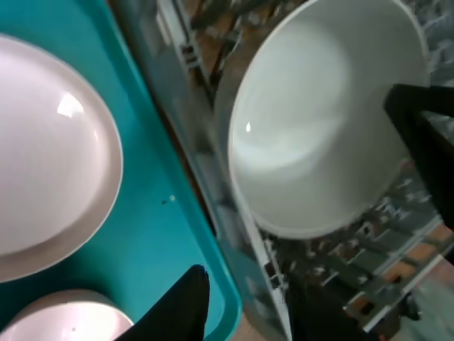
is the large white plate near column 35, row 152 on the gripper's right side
No.
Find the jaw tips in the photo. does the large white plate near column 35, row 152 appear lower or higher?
Higher.
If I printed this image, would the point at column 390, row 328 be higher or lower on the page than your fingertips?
Lower.
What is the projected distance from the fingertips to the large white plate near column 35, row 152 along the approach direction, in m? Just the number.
0.16
